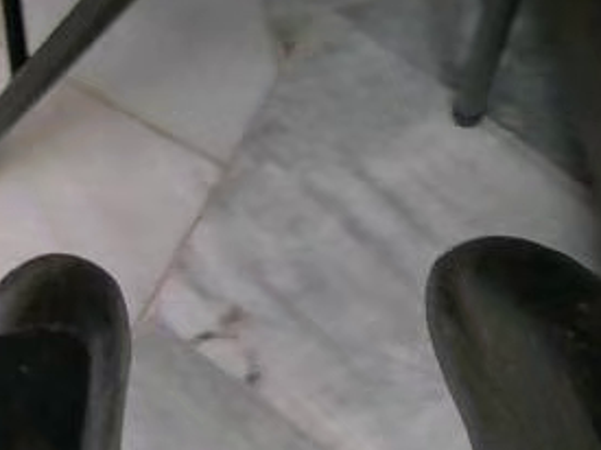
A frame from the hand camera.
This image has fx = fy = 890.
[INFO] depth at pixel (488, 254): 0.097m.
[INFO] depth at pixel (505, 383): 0.087m.
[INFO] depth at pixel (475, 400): 0.095m.
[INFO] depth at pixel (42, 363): 0.070m.
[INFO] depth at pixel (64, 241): 0.681m.
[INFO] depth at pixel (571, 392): 0.075m.
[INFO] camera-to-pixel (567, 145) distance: 0.777m.
